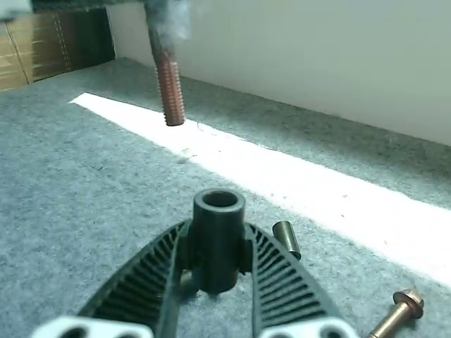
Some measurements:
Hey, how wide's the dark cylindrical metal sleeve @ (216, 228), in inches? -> approx. 0.8 in
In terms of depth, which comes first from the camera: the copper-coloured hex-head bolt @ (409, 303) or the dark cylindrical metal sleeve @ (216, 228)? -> the dark cylindrical metal sleeve
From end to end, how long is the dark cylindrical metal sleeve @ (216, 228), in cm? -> approx. 3.8 cm
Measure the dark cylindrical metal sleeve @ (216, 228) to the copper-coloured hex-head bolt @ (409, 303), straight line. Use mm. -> approx. 181 mm
